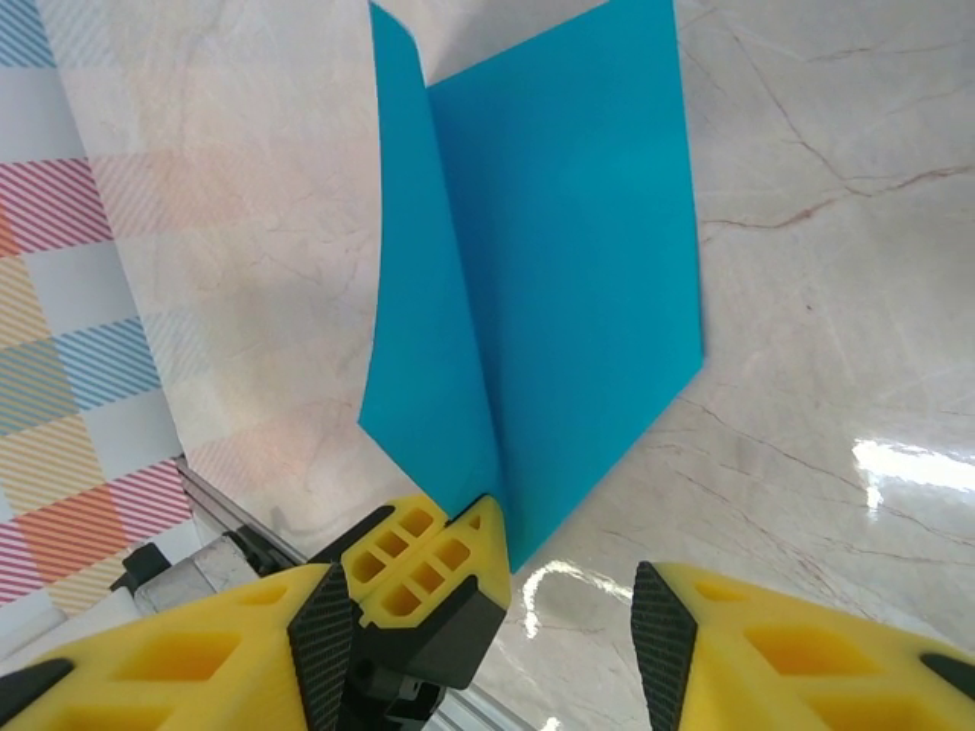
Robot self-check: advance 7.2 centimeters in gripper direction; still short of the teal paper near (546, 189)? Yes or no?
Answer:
yes
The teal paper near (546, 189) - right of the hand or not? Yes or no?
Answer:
yes
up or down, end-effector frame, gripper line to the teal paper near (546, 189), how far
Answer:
up 4.1 centimeters
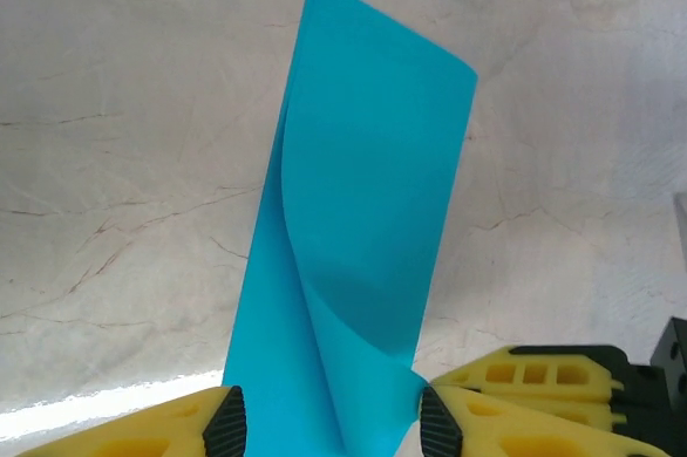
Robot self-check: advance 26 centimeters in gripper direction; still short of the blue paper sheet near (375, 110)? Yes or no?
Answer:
no
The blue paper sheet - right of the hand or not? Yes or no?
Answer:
yes
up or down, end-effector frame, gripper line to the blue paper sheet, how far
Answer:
up 3.6 centimeters
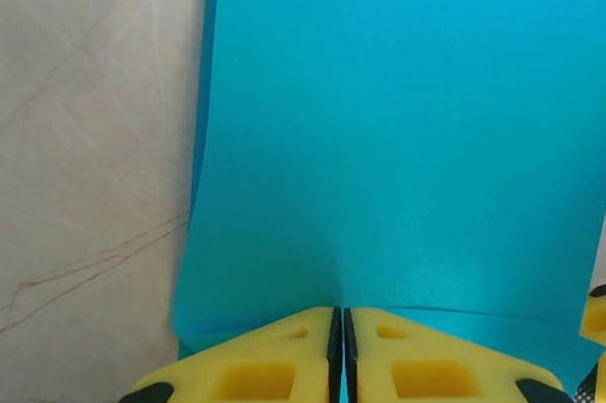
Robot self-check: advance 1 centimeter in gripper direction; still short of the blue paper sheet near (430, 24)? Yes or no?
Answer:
yes
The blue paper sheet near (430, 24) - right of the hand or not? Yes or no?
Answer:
yes
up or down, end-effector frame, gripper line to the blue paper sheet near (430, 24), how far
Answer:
up 5.5 centimeters
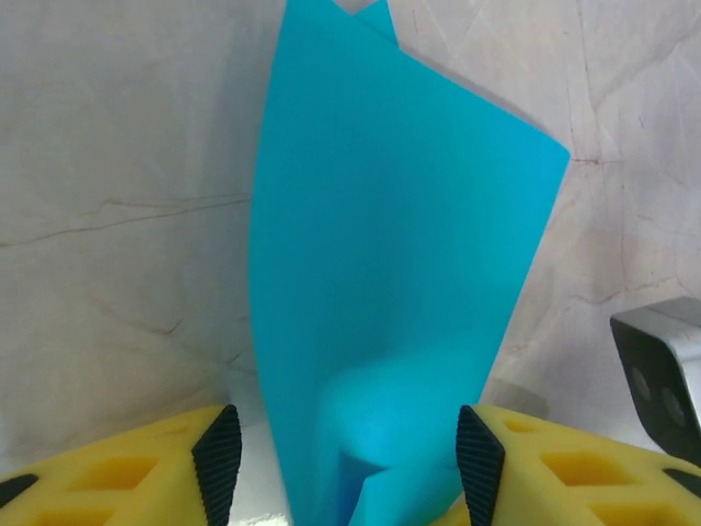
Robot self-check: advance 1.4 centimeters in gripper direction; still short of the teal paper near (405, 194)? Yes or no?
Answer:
yes
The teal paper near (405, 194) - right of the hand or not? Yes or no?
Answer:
yes
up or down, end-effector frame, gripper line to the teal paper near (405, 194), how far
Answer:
up 4.4 centimeters
